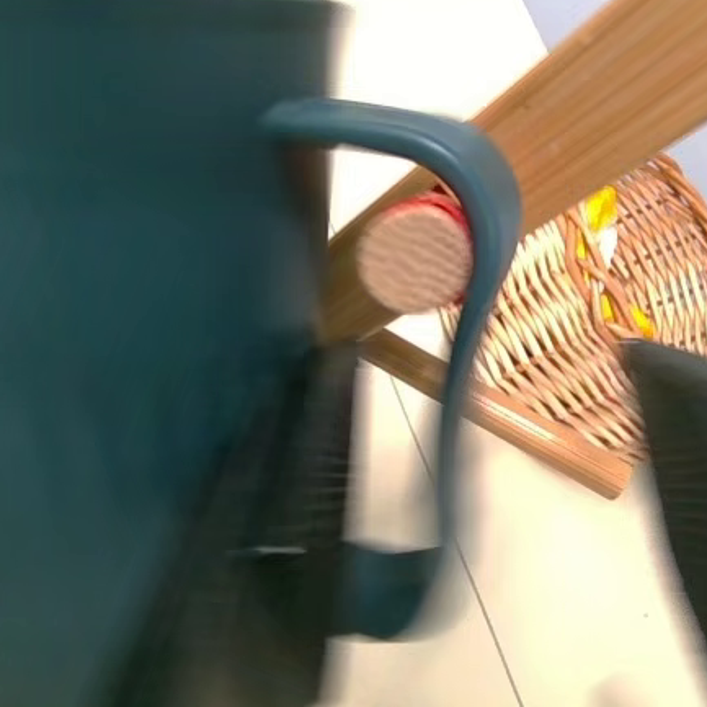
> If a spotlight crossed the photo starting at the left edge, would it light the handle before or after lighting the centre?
after
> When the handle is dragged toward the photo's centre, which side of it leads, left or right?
left
